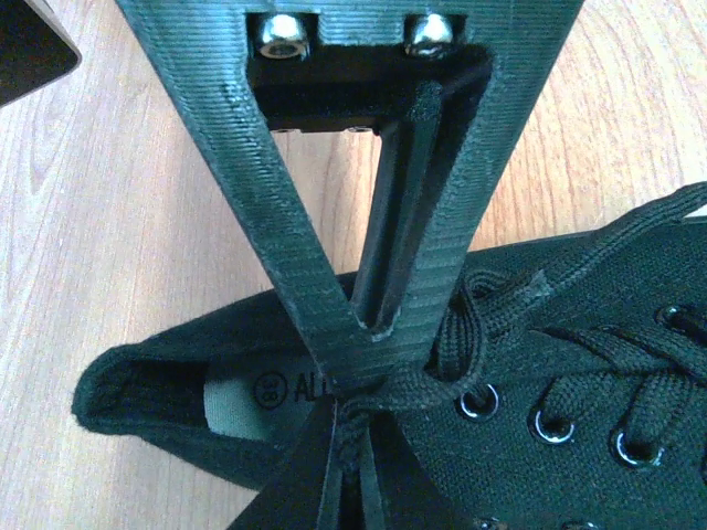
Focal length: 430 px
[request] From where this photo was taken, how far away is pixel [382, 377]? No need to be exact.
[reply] I'd estimate 8 cm.
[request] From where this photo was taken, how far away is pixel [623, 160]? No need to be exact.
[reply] I'd estimate 15 cm.
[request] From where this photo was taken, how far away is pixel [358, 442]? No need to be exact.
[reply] I'd estimate 8 cm.
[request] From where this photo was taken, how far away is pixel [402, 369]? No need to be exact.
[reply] I'd estimate 8 cm.
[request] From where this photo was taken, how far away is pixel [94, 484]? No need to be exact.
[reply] I'd estimate 19 cm.
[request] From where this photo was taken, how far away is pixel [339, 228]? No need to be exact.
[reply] I'd estimate 19 cm.
